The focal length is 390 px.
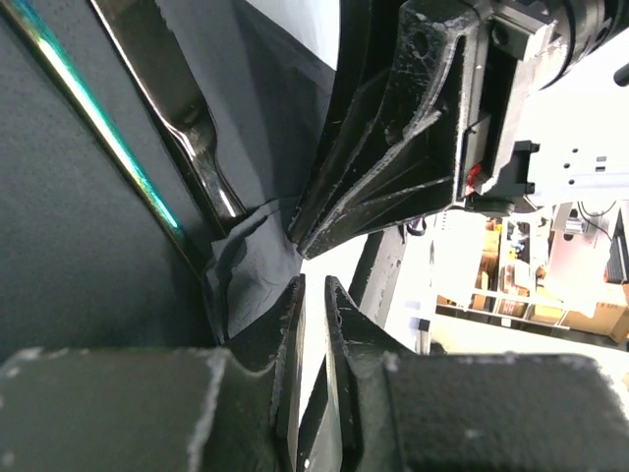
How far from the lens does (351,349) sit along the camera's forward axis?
0.079 metres

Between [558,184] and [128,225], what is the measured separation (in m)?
0.433

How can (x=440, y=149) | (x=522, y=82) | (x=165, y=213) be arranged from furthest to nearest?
(x=440, y=149)
(x=522, y=82)
(x=165, y=213)

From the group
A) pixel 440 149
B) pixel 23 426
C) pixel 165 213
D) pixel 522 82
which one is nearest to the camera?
pixel 23 426

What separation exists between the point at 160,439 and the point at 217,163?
4.79 inches

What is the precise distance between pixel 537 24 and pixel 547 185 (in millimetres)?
348

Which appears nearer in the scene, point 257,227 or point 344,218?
point 257,227

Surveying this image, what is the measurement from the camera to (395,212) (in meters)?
0.197

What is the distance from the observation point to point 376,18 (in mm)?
144

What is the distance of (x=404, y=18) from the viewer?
0.126 meters

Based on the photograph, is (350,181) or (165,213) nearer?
(165,213)

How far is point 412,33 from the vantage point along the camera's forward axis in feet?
0.415

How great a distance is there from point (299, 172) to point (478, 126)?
91 mm

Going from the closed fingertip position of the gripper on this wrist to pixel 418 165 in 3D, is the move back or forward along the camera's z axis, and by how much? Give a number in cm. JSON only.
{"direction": "forward", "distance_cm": 3.4}

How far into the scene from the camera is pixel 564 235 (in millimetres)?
1025

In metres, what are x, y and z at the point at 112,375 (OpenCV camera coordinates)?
(-0.018, 0.012, 0.033)

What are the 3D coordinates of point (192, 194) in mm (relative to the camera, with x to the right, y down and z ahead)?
(-43, -15, 131)

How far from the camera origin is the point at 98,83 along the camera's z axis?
94 mm

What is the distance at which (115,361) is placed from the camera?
3.4 centimetres

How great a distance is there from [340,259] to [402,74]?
17.3cm

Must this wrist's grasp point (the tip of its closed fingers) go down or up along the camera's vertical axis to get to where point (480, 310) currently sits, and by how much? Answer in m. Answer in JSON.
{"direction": "down", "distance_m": 0.702}

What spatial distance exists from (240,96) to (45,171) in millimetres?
84

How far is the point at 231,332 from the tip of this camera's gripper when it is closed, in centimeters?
3.7

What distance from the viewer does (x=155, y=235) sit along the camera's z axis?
11.7 centimetres

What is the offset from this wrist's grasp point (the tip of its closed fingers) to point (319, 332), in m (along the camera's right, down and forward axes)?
(0.003, 0.049, 0.124)

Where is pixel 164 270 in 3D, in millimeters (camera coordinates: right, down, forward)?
(-49, 10, 123)

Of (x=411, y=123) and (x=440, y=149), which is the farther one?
(x=440, y=149)
